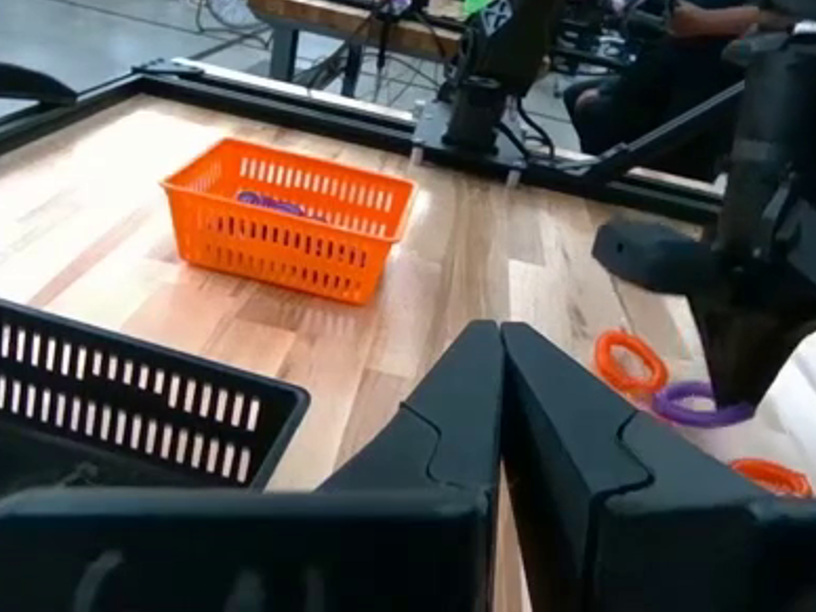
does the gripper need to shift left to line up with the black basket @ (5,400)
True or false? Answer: True
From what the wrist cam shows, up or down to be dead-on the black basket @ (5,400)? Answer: Down
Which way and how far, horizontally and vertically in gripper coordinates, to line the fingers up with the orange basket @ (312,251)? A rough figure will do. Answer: Left by 10 cm / down by 10 cm
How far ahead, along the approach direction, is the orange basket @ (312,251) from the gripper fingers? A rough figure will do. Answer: 30 cm
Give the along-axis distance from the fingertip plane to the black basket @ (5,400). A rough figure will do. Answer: 15 cm
